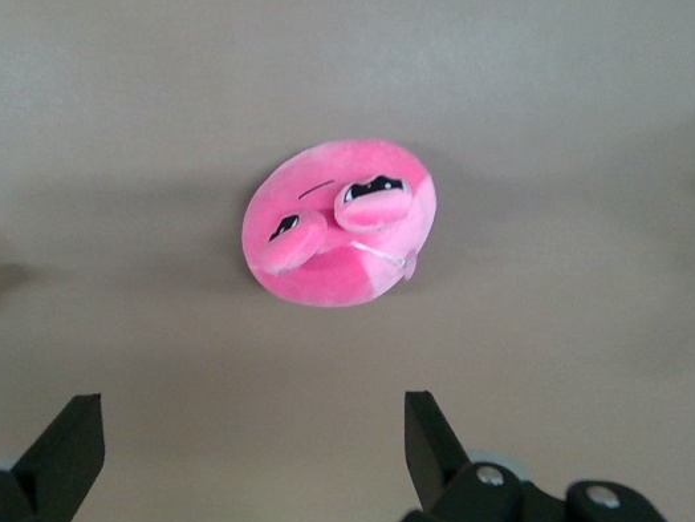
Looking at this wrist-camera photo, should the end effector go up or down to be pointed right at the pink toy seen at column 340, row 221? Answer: Up from the camera's view.
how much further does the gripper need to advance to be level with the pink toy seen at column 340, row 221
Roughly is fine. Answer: 23 centimetres.
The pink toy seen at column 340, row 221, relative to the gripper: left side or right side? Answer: I'd say right.
